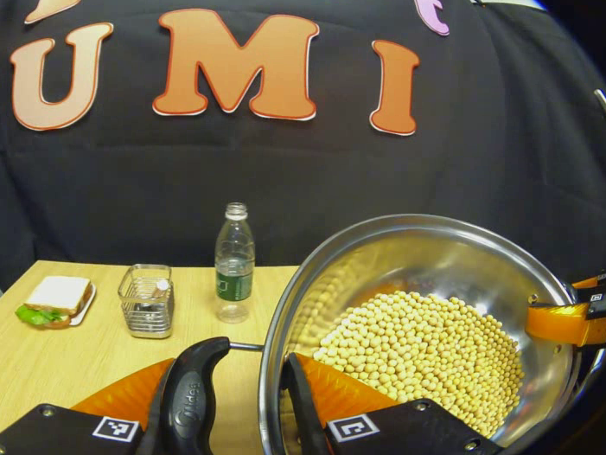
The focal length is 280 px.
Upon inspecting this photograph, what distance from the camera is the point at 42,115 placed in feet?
1.292

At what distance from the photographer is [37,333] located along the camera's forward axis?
10.44 inches

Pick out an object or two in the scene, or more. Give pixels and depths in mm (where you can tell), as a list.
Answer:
- wooden table (20, 367): 189 mm
- steel pot (436, 253): 224 mm
- small wire basket (148, 302)
- water bottle (236, 263)
- plate (86, 304): 369 mm

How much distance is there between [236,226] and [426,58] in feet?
2.500

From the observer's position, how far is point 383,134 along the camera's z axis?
2.187ft

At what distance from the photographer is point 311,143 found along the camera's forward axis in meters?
0.625

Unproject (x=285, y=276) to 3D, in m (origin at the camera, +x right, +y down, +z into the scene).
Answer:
(-0.034, 0.119, 0.587)

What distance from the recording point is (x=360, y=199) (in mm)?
728

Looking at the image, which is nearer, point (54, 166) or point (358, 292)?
point (358, 292)

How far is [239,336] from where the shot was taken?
0.395m

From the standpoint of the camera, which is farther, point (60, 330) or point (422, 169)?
point (422, 169)

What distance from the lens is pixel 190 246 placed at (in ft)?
2.141

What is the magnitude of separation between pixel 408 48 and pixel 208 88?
56.9 centimetres

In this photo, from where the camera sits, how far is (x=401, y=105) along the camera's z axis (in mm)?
646

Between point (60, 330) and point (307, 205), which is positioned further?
point (307, 205)

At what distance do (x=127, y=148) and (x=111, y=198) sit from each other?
5.92 inches

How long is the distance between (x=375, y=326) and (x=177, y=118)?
1.894 ft

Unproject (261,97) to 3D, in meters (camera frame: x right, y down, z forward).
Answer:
(-0.075, -0.326, 0.547)
